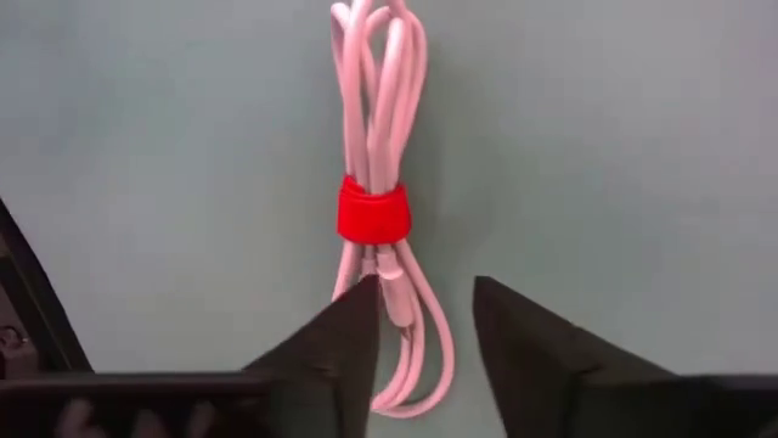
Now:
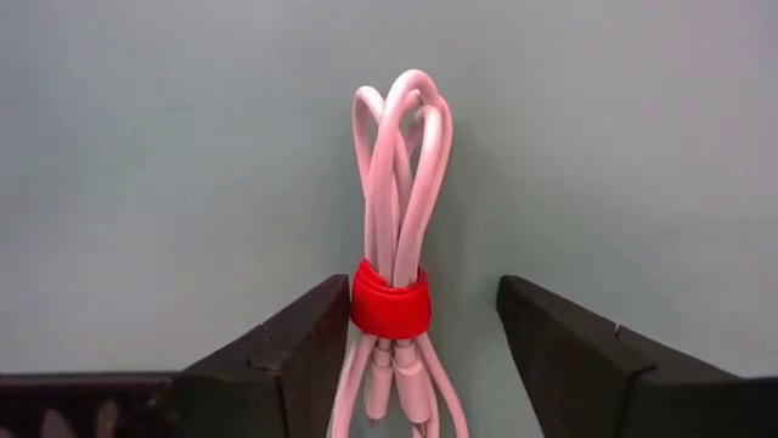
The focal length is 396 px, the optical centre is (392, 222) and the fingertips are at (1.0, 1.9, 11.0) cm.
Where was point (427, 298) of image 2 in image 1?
[406, 208]
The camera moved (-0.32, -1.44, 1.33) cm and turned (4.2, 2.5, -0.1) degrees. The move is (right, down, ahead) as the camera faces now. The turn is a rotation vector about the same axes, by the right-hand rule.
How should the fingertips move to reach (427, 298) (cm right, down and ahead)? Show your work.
Same point in image 1: (406, 208)
Lens distortion: small
Corrected for the turn = (406, 208) rotated by (-4.2, -2.5, 0.1) degrees = (389, 237)
Disparity in y = 237 - 298 = -61 px
Pixels from centre = 237 - 222 = 15 px
Depth = (focal length * move down - pixels from centre * move ahead) / disparity = (396 * (-1.44) - 15 * 1.33) / (-61) = (-570.24 - 19.95) / (-61) = -590.19 / (-61) = 9.7 cm
Right of the camera = (x - centre x) * depth / focal length = (427 - 392) * 9.7 / 396 = 0.9 cm
Down from the camera = (y - centre y) * depth / focal length = (298 - 222) * 9.7 / 396 = 1.9 cm
Offset = (right, down, depth) - fingertips = (0.9, 1.9, 9.7) - (1.0, 1.9, 11.0) = (-0.1, 0.0, -1.3) cm
Is that point where the fingertips would close? yes
